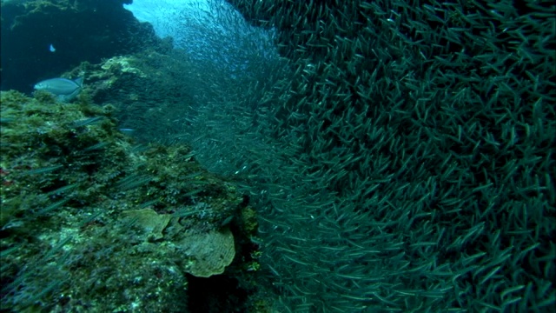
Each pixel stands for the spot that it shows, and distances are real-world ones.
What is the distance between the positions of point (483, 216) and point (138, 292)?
480 cm

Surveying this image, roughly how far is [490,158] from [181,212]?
4683 millimetres

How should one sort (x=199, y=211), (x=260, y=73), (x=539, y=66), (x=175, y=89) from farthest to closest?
1. (x=175, y=89)
2. (x=260, y=73)
3. (x=539, y=66)
4. (x=199, y=211)

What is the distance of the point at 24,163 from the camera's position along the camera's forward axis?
127 inches

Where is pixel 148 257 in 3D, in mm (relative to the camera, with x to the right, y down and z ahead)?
(-1251, 981, 3045)

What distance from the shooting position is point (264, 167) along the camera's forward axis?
5973 mm

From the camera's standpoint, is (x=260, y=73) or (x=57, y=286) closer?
(x=57, y=286)

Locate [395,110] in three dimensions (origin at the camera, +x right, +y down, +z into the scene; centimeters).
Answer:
(209, -81, 559)

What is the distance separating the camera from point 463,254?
15.5 ft

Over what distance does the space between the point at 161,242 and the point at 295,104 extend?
497cm

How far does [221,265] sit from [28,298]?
5.46 feet

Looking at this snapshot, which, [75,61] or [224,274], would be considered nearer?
[224,274]

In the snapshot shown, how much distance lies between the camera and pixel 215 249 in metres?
3.52

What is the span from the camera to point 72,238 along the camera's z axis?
119 inches

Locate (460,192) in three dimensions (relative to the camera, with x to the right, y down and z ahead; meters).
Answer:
(2.93, 0.58, 5.02)

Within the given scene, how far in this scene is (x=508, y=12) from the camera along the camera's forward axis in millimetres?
4594

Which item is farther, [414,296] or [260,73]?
[260,73]

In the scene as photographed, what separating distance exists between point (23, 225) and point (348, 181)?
4795 mm

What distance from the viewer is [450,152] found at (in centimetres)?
511

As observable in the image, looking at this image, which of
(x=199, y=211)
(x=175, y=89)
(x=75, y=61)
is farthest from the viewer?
(x=75, y=61)

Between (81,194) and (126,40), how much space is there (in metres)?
15.7

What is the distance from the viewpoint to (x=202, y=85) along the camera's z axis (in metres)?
10.9

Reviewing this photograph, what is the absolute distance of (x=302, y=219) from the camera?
496cm
